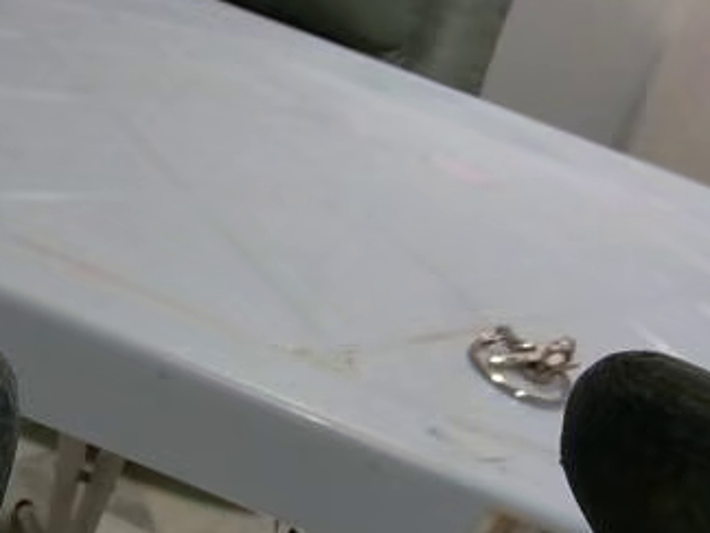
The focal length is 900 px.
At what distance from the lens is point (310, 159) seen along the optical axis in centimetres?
53.8

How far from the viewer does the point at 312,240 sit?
1.355 feet

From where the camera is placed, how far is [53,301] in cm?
26.9

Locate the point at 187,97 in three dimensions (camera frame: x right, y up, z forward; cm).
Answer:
(-10.6, 10.5, 55.6)

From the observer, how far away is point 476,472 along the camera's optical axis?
0.282 m

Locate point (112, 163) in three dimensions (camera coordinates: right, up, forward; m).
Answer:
(-0.112, 0.047, 0.405)

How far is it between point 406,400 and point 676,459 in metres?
0.225

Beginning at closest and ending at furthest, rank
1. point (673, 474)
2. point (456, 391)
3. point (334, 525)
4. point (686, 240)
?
point (673, 474), point (334, 525), point (456, 391), point (686, 240)

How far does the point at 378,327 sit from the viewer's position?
35.4 centimetres

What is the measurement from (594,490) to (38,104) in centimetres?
40.3

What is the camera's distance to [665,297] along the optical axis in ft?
1.826

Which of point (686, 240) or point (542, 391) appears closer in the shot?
point (542, 391)

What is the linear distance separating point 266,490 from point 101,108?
27.5 centimetres

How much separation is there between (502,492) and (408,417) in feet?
0.127

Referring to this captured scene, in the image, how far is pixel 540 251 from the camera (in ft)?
1.781

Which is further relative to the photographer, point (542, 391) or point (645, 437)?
point (542, 391)

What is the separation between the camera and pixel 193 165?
17.53 inches

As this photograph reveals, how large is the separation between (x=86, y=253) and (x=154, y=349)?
0.205 ft

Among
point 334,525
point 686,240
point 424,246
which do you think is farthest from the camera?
point 686,240

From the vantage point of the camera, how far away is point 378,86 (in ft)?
2.691

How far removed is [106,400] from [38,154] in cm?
15.5

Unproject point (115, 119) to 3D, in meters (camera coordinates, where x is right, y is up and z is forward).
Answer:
(-0.127, 0.077, 0.463)
